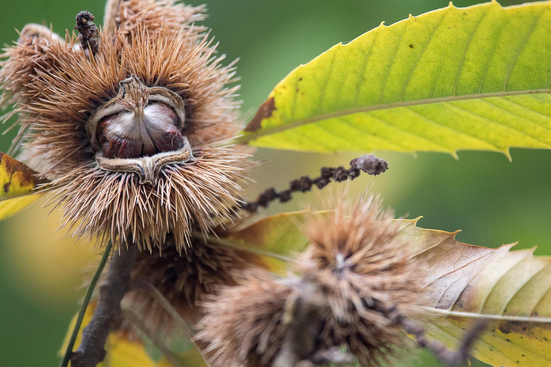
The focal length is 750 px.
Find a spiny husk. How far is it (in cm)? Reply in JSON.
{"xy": [153, 206], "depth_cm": 22.0}
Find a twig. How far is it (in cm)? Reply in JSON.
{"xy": [321, 180], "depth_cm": 24.3}
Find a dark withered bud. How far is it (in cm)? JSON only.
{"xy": [369, 164], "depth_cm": 21.6}
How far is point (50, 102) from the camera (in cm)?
22.7
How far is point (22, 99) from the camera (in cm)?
24.2
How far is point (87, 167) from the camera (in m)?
0.232
